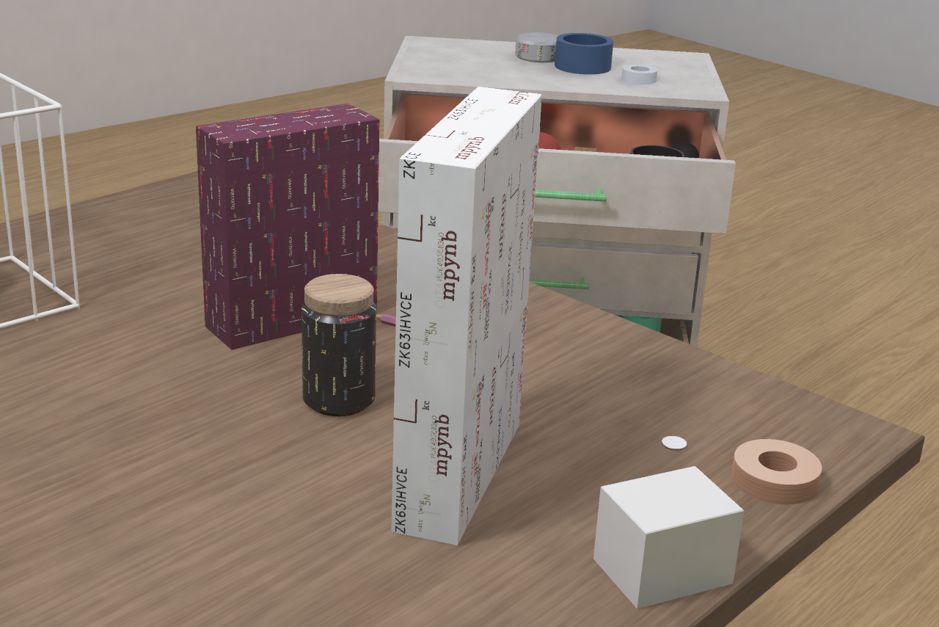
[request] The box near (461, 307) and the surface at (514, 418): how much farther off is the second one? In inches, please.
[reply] 9 in
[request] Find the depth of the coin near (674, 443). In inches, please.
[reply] 45 in
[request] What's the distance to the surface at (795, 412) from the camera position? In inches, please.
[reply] 47 in
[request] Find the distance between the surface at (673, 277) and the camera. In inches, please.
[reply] 88 in
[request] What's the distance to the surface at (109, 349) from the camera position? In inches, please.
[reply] 49 in
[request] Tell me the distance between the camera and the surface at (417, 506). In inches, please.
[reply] 39 in
